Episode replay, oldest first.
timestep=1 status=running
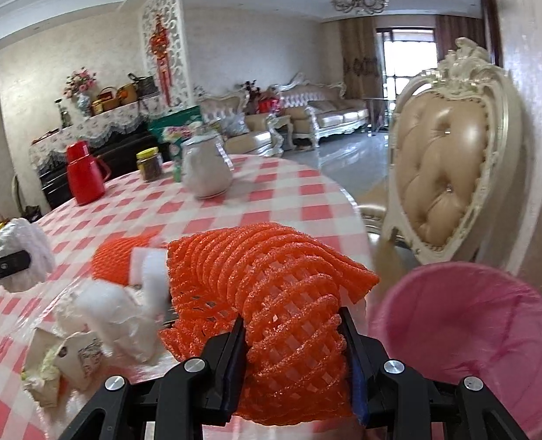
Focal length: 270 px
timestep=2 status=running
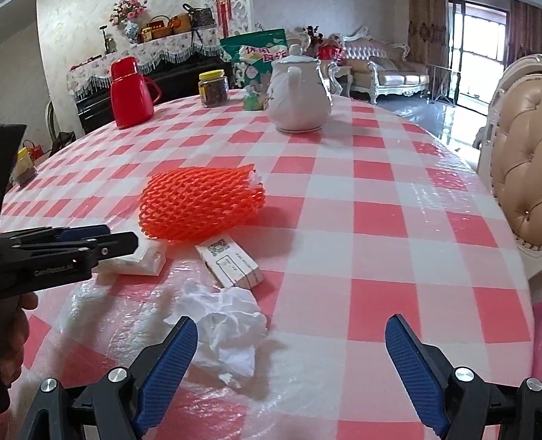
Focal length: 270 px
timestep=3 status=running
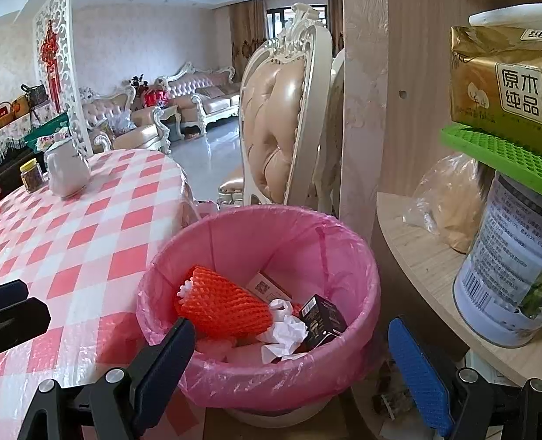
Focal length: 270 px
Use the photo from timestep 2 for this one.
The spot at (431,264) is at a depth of 21.1 cm.
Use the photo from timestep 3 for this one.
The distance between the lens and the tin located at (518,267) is 11.2 cm.
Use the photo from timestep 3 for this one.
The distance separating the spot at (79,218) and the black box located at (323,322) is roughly 48.8 cm.
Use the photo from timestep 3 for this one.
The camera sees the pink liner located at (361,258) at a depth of 26.6 cm.
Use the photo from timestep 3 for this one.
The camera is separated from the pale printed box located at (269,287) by 39.1 cm.
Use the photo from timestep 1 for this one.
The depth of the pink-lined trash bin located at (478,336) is 27.9 cm.
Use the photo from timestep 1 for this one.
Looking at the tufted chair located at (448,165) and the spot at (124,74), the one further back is the spot at (124,74).
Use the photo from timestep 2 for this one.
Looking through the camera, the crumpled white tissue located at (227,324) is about 15.2 cm away.
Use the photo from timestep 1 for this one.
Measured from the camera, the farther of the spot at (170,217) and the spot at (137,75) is the spot at (137,75).
